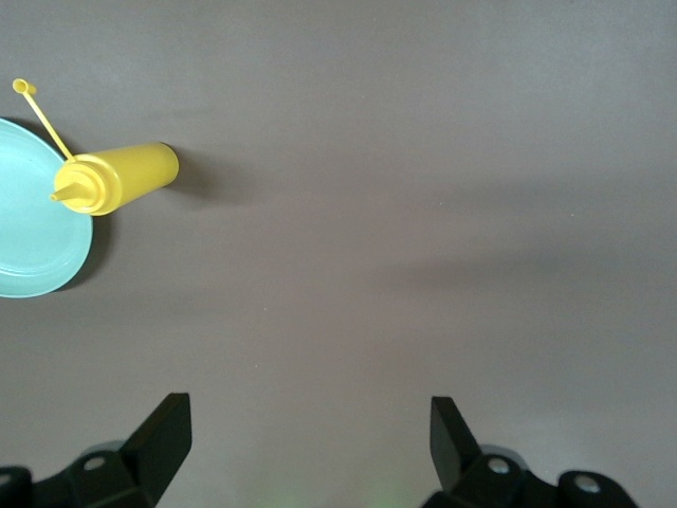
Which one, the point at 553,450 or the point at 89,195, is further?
the point at 553,450

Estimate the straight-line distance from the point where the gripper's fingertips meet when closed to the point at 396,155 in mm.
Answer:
336

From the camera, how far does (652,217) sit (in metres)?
0.475

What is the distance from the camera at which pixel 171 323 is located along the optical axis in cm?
50.5

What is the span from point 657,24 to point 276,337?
1.744ft

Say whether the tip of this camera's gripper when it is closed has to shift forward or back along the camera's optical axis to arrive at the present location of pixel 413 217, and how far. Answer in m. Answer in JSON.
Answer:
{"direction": "forward", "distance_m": 0.304}

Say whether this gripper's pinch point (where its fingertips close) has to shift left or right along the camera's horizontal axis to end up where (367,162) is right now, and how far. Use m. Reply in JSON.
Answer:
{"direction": "right", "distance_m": 0.039}

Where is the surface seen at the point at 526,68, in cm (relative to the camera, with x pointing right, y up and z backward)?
(19.1, 19.4, -42.0)

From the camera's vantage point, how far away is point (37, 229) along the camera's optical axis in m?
0.457

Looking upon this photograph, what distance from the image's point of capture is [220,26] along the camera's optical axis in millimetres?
402

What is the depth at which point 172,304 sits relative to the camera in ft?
1.630

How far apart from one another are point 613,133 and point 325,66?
1.051ft

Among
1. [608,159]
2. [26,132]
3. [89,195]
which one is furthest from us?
[608,159]

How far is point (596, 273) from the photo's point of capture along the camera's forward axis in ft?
1.628

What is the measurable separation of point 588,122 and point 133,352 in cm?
60.1

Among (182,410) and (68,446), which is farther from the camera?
(68,446)

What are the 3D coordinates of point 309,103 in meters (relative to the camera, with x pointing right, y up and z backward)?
(-0.033, 0.159, -0.426)

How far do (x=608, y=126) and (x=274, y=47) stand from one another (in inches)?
14.41

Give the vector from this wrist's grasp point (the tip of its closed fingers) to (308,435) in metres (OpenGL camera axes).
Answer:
(-0.035, -0.189, -0.402)

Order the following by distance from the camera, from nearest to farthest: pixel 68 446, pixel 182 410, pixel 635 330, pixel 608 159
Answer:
1. pixel 182 410
2. pixel 608 159
3. pixel 635 330
4. pixel 68 446

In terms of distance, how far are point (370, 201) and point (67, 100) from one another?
335 mm

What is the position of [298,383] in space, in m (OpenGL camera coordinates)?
(-0.056, -0.168, -0.537)

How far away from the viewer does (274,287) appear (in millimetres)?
492

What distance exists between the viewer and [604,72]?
42.4cm

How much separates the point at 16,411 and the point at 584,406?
2.524ft

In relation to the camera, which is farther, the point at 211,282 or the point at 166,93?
the point at 211,282

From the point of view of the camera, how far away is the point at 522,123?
0.438 m
